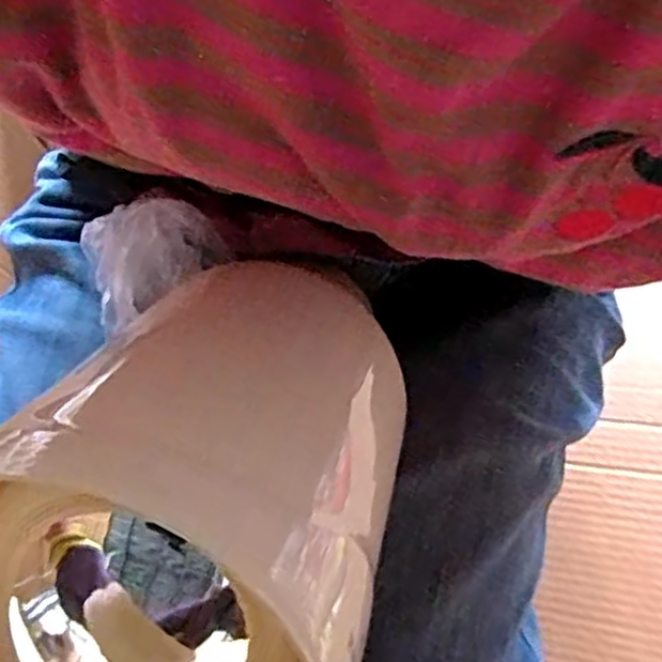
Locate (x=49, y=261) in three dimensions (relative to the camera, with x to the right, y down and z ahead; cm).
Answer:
(-15.7, -3.9, 41.7)

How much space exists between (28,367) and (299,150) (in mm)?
207

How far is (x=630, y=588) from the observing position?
603mm

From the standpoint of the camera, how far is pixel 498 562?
1.204ft

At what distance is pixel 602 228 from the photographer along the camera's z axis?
27.4 cm

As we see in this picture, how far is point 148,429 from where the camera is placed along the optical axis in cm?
24.5

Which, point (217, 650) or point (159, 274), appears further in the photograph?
point (159, 274)

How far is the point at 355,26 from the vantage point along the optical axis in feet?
0.70

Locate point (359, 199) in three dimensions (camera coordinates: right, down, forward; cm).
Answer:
(1.0, -4.5, 26.4)

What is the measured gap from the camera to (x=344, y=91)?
9.06 inches

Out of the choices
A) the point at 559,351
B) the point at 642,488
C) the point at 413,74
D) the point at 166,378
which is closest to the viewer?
the point at 413,74

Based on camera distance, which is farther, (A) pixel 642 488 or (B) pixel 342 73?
(A) pixel 642 488

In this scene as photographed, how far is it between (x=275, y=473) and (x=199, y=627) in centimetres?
5.2

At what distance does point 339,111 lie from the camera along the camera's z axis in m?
0.24

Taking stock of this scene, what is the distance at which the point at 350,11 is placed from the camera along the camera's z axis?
0.21 meters

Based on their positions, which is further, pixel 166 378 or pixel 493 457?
pixel 493 457

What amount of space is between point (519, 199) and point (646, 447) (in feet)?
1.45

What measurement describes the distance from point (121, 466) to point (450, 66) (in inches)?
6.07

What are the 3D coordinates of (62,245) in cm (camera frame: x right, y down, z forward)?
(-14.8, -4.7, 41.2)

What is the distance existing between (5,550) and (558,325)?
31.3 cm

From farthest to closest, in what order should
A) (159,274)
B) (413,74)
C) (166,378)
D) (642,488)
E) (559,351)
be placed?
(642,488), (559,351), (159,274), (166,378), (413,74)

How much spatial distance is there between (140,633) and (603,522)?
49.0 cm

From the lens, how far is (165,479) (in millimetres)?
234
